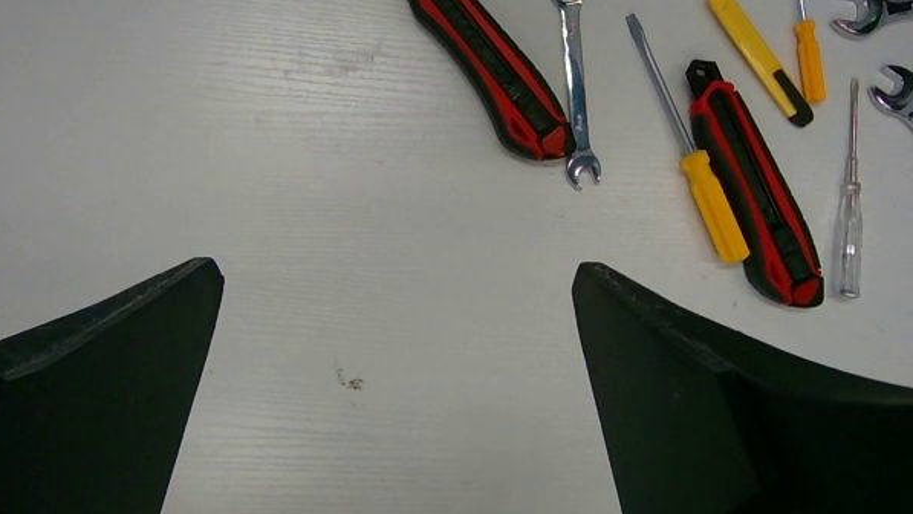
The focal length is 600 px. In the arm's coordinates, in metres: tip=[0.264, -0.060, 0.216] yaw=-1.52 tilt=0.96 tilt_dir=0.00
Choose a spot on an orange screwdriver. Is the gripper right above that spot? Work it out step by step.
Orange screwdriver: pixel (693, 164)
Where the gripper would land: (385, 260)
Gap right in the picture ≈ 0.180 m
Gap up in the picture ≈ 0.056 m
Picture right, in the arm's axes = (cos(yaw), sin(yaw)) = (cos(-1.52), sin(-1.52)) = (0.051, -0.999)
Picture up, in the arm's axes = (-sin(yaw), cos(yaw)) = (0.999, 0.051)
Move = gap right * picture right + gap up * picture up = 0.180 * (0.051, -0.999) + 0.056 * (0.999, 0.051) = (0.065, -0.177) m
Goal = tip + move = (0.264, -0.060) + (0.065, -0.177) = (0.329, -0.237) m
Length of the move = sqrt(0.065^2 + (-0.177)^2) = 0.189 m
Lined up (within 0.02 m)? 0.189 >= 0.02, so no
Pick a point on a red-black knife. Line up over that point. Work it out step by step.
Red-black knife: pixel (477, 51)
Where the gripper would land: (385, 260)
Gap right in the picture ≈ 0.052 m
Gap up in the picture ≈ 0.119 m
Picture right, in the arm's axes = (cos(yaw), sin(yaw)) = (cos(-1.52), sin(-1.52)) = (0.051, -0.999)
Picture up, in the arm's axes = (-sin(yaw), cos(yaw)) = (0.999, 0.051)
Move = gap right * picture right + gap up * picture up = 0.052 * (0.051, -0.999) + 0.119 * (0.999, 0.051) = (0.122, -0.046) m
Goal = tip + move = (0.264, -0.060) + (0.122, -0.046) = (0.386, -0.106) m
Length of the move = sqrt(0.122^2 + (-0.046)^2) = 0.130 m
Lined up to begin with (within 0.02 m)? 0.130 >= 0.02, so no
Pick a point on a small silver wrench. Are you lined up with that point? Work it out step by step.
Small silver wrench: pixel (574, 74)
Where the gripper would land: (385, 260)
Gap right in the picture ≈ 0.113 m
Gap up in the picture ≈ 0.111 m
Picture right, in the arm's axes = (cos(yaw), sin(yaw)) = (cos(-1.52), sin(-1.52)) = (0.051, -0.999)
Picture up, in the arm's axes = (-sin(yaw), cos(yaw)) = (0.999, 0.051)
Move = gap right * picture right + gap up * picture up = 0.113 * (0.051, -0.999) + 0.111 * (0.999, 0.051) = (0.117, -0.107) m
Goal = tip + move = (0.264, -0.060) + (0.117, -0.107) = (0.381, -0.167) m
Length of the move = sqrt(0.117^2 + (-0.107)^2) = 0.159 m
Lined up (within 0.02 m)? 0.159 >= 0.02, so no
